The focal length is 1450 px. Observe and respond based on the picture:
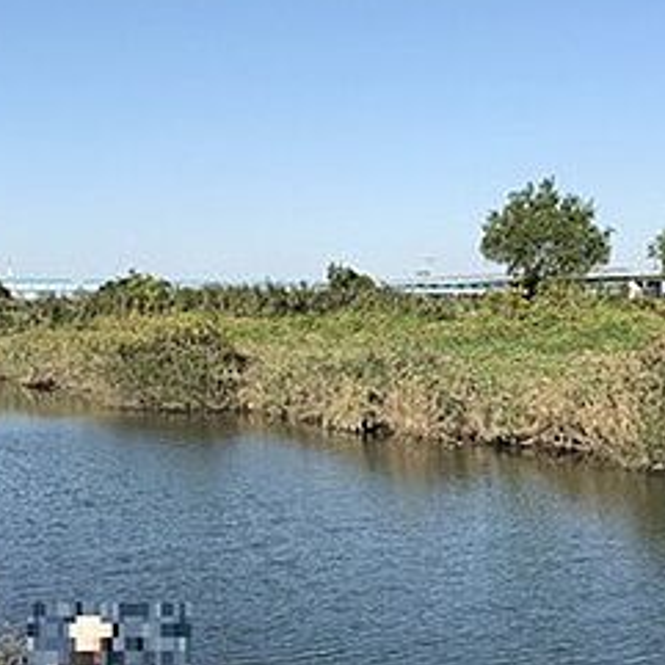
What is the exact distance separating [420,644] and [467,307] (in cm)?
3883

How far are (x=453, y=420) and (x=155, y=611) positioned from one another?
19.3 m

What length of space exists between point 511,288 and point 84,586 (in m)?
42.0

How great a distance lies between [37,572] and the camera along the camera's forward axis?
1456 cm

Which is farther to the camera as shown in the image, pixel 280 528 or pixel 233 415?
pixel 233 415

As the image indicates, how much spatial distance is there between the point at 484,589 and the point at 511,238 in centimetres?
4135

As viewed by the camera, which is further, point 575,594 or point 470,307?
point 470,307

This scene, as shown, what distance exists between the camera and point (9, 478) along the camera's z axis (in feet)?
75.0

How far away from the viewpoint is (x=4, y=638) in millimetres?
10861

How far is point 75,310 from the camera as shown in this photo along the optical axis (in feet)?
196

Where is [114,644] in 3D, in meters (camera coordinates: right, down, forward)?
(-1.11, 1.58, 7.26)

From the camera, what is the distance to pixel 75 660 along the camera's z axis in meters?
7.10

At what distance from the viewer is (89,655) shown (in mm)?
7108

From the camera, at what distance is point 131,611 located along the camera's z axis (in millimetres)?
7892

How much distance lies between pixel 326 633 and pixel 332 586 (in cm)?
199

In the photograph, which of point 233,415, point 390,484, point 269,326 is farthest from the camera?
point 269,326

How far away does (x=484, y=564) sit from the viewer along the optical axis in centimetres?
1484

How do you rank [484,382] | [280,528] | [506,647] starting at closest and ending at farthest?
1. [506,647]
2. [280,528]
3. [484,382]

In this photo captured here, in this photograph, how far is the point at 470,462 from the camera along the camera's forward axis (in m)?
24.0

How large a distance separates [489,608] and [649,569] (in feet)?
8.21

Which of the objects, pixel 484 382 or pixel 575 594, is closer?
pixel 575 594

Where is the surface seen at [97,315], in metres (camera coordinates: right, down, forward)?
(-8.73, -0.59, 54.54)

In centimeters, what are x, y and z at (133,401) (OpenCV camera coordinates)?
(-520, 181, 3814)
